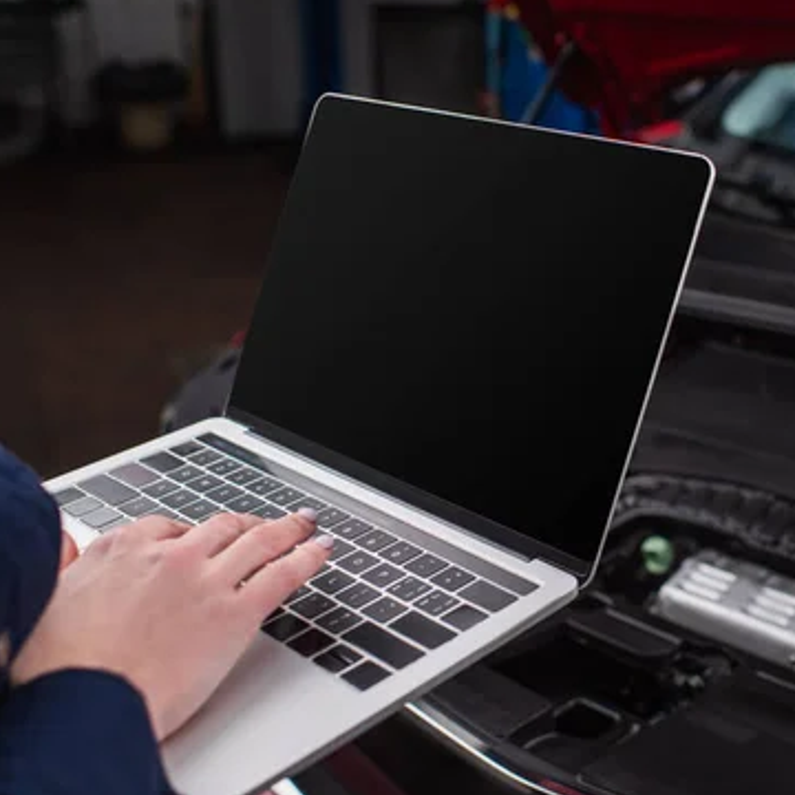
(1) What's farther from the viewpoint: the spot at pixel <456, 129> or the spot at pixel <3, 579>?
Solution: the spot at pixel <456, 129>
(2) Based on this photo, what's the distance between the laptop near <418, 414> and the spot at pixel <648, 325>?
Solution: 6.2 inches
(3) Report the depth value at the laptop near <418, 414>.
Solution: 39.5 inches
